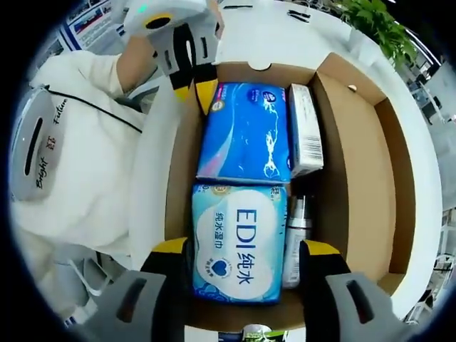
Prompt: Locate the slim white carton and estimate the distance from the camera (millimetres).
Response: column 305, row 128, 152 millimetres

Prompt: Find a silver bottle. Give the pixel, then the depth in millimetres.
Response: column 296, row 235, 157 millimetres

Prompt: Give the pixel coordinates of a blue tissue pack.
Response: column 246, row 131

